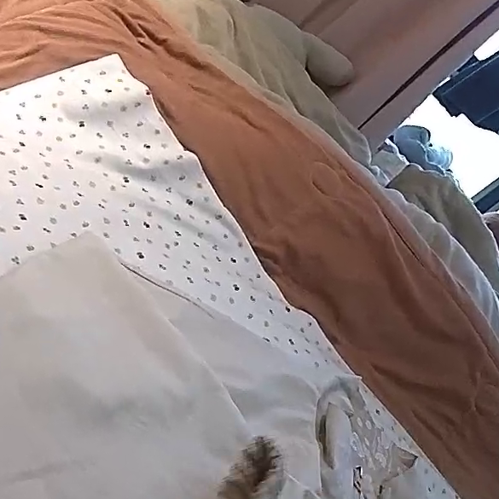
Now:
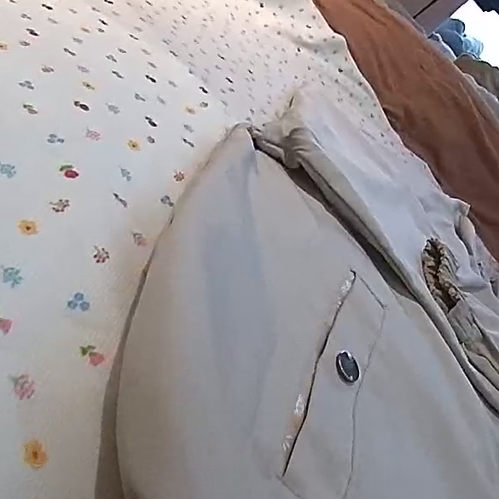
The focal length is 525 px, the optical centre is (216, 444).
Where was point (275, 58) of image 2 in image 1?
[58, 201]
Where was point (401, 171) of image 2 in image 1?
[216, 355]
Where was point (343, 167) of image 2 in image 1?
[11, 399]
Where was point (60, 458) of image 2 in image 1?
out of view
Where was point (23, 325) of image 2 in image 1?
out of view
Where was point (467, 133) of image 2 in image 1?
[378, 270]
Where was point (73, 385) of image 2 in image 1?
out of view
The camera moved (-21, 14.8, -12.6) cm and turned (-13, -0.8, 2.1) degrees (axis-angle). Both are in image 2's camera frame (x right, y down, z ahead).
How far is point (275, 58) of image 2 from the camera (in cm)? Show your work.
In image 1: (58, 201)
Lens distortion: too large to triangulate
Depth by eye ≈ 47.8 cm
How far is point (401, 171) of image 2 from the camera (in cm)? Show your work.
In image 1: (216, 355)
Lens distortion: too large to triangulate
Depth by eye ≈ 51.4 cm
